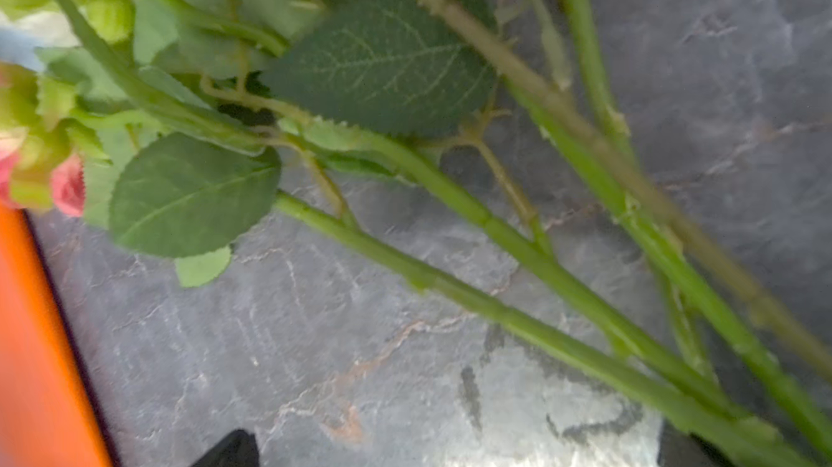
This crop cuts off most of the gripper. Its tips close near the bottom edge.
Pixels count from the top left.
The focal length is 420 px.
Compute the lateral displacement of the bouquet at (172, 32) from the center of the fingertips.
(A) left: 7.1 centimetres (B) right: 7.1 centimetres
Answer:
A
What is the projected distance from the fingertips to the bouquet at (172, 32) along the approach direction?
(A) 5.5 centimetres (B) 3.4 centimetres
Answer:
A
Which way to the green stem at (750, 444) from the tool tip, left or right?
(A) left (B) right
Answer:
B
